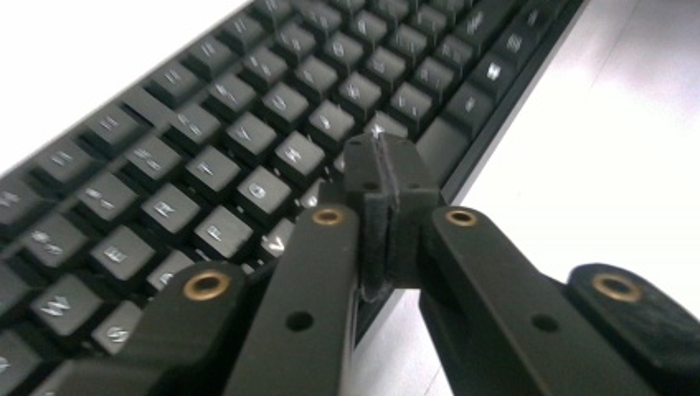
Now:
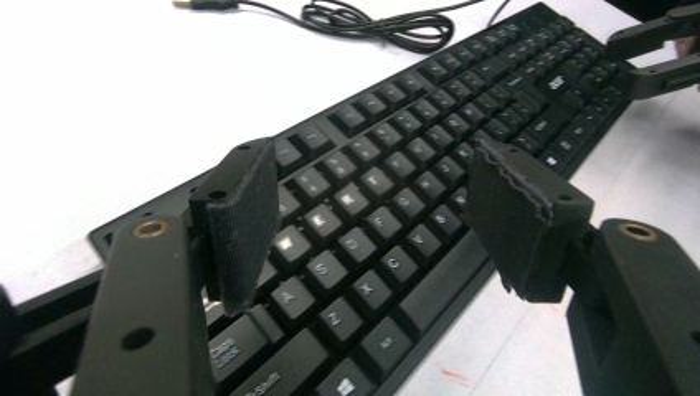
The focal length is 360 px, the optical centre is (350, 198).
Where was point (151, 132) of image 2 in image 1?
out of view
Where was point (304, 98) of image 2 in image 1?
[138, 65]
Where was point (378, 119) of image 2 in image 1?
[224, 72]
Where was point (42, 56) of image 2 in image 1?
out of view
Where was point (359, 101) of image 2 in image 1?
[190, 52]
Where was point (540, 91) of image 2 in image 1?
out of view
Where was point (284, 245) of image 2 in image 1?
[56, 307]
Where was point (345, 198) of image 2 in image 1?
[161, 208]
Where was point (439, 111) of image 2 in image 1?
[319, 38]
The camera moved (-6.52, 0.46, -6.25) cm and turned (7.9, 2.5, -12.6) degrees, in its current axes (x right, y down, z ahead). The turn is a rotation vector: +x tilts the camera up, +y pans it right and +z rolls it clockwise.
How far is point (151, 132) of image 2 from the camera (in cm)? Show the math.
Match in image 1: out of view, so can't triangulate
Estimated depth ~ 19.5 cm
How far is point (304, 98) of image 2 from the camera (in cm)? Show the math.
Match in image 1: (138, 65)
Lens distortion: small
Without the rotation = (138, 65) rotated by (-7.9, -2.5, 12.6) degrees = (156, 73)
Disparity in x = 156 - 304 = -148 px
Pixels from centre = 156 - 350 = -194 px
Depth = (focal length * move right - pixels from centre * move ahead) / disparity = (360 * (-6.52) - (-194) * (-6.25)) / (-148) = (-2347.2 - 1212.5) / (-148) = -3559.7 / (-148) = 24.1 cm
